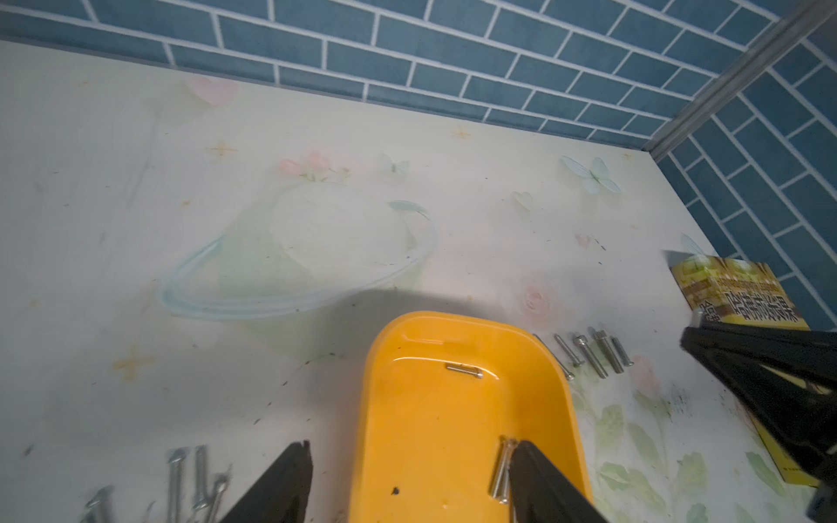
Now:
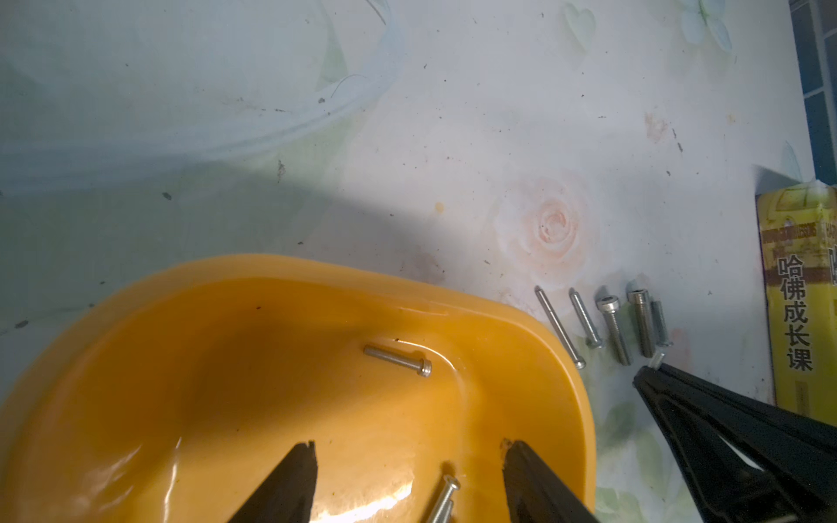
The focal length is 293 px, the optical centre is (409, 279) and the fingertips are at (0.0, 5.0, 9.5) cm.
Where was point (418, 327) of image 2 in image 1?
[472, 351]
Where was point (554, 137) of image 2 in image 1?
[523, 255]
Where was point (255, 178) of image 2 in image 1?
[386, 293]
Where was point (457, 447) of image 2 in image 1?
[506, 426]
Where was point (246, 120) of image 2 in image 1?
[379, 270]
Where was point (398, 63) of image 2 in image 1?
[438, 235]
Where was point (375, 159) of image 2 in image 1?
[435, 279]
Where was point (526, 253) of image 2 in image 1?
[522, 316]
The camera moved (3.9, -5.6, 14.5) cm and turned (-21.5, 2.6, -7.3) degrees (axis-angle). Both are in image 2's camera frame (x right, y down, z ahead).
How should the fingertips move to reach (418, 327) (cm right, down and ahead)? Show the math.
In image 1: (472, 351)
Lens distortion: small
Without the rotation = (472, 351) rotated by (21.5, -2.6, 7.3) degrees = (454, 246)
Parallax in y = 246 - 327 = -81 px
Pixels from centre = 246 - 279 = -33 px
Depth = (focal length * move down - pixels from centre * move ahead) / parallax = (293 * (-5.6) - (-33) * 14.5) / (-81) = (-1640.8 - (-478.5)) / (-81) = -1162.3 / (-81) = 14.3 cm
Right of the camera: about 0.5 cm
Down from the camera: about 2.2 cm
From the fingertips = (right, down, depth) - fingertips = (0.5, 2.2, 14.3) - (0.0, 5.0, 9.5) = (0.5, -2.8, 4.8) cm
Between the fingers? no
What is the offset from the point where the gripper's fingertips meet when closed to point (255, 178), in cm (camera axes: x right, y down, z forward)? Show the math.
In image 1: (386, 293)
Lens distortion: small
Without the rotation = (386, 293) rotated by (21.5, -2.6, 7.3) degrees = (376, 175)
Parallax in x = 376 - 255 = 121 px
Pixels from centre = 376 - 409 = -33 px
Depth = (focal length * move right - pixels from centre * move ahead) / parallax = (293 * 3.9 - (-33) * 14.5) / 121 = (1142.7 - (-478.5)) / 121 = 1621.2 / 121 = 13.4 cm
Right of the camera: about -7.0 cm
Down from the camera: about -4.3 cm
From the fingertips = (right, down, depth) - fingertips = (-7.0, -4.3, 13.4) - (0.0, 5.0, 9.5) = (-7.0, -9.3, 3.9) cm
Between the fingers? no
